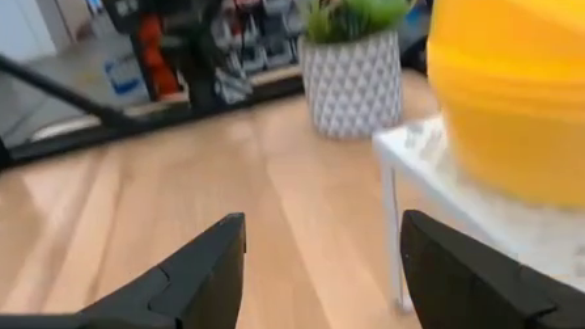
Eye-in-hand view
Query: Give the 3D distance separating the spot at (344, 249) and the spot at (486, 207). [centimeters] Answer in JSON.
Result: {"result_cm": 21.1}
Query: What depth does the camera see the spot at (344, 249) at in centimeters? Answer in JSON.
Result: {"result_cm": 37.6}
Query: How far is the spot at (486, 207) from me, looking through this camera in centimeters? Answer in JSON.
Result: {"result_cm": 17.5}
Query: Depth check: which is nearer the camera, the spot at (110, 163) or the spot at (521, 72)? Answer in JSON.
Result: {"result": "spot at (521, 72)"}
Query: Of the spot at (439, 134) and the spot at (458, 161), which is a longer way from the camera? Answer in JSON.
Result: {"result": "spot at (439, 134)"}
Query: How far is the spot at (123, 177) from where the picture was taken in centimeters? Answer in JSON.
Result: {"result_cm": 58.4}
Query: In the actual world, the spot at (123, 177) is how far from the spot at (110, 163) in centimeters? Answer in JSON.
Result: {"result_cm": 7.2}
